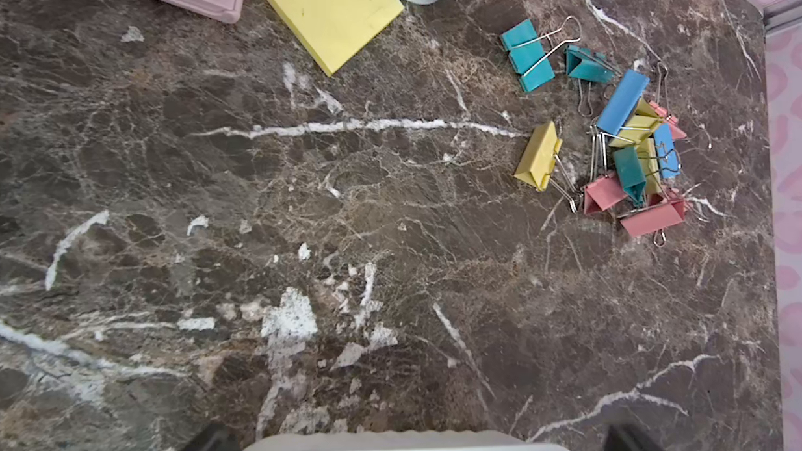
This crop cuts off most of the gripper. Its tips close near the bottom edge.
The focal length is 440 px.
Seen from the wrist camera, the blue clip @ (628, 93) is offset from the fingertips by 18 centimeters right.
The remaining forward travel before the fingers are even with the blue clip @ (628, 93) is 31 centimeters.
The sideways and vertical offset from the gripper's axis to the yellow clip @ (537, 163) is 9 centimeters right and 5 centimeters down.
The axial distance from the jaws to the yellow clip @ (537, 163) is 27 centimeters.
